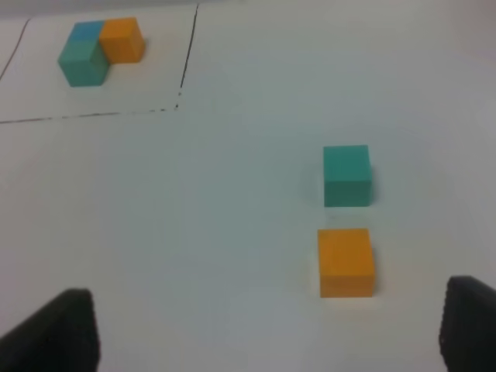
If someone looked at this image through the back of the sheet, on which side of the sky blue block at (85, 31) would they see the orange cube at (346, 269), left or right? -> left
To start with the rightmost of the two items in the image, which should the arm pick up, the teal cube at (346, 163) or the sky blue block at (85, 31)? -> the teal cube
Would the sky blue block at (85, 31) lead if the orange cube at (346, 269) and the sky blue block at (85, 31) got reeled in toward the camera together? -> no
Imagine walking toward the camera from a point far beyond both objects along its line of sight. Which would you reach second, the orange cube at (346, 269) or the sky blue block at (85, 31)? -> the orange cube
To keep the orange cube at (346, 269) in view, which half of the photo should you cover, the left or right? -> left
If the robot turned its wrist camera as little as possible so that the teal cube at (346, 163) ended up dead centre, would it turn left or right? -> right
